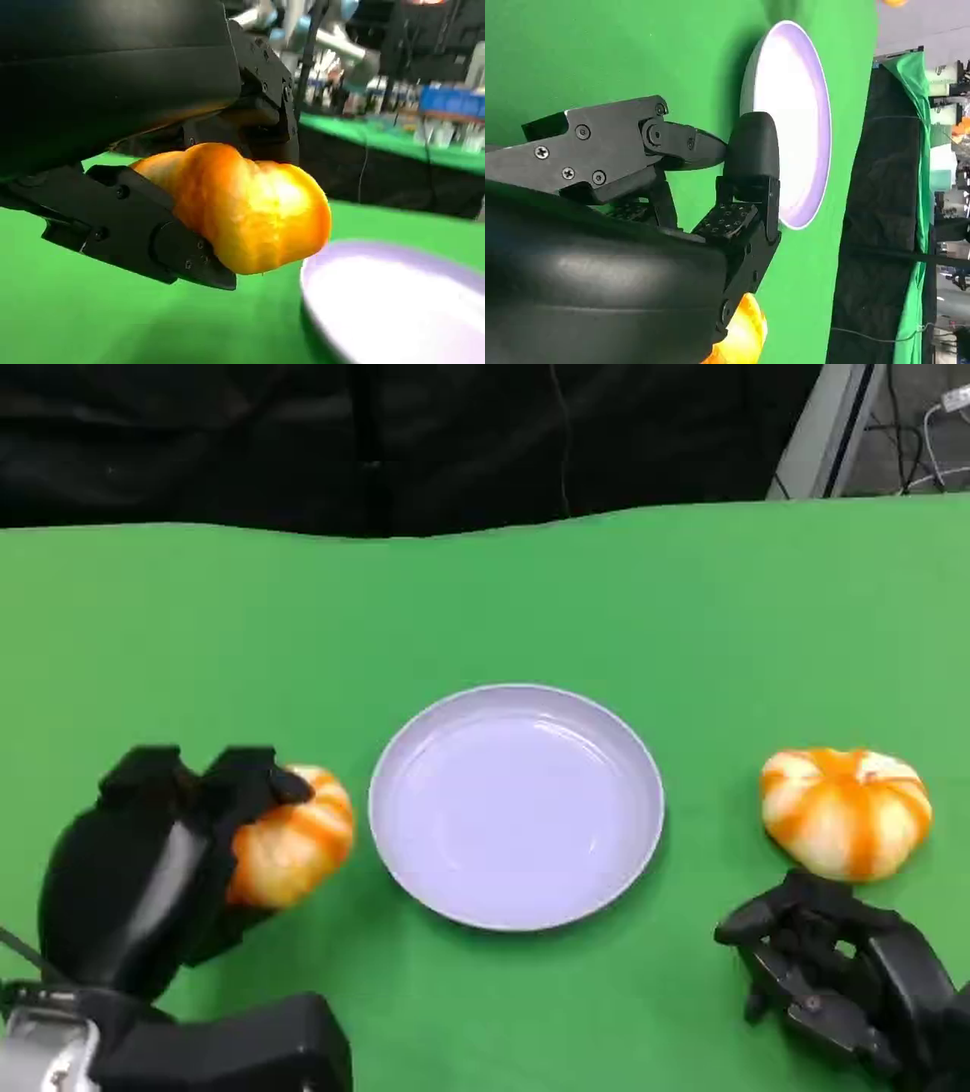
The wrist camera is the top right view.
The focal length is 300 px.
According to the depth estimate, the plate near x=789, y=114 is 0.328 m from the camera.
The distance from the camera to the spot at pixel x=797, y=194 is 0.354 m.
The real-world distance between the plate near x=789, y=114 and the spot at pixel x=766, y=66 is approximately 0.068 m.
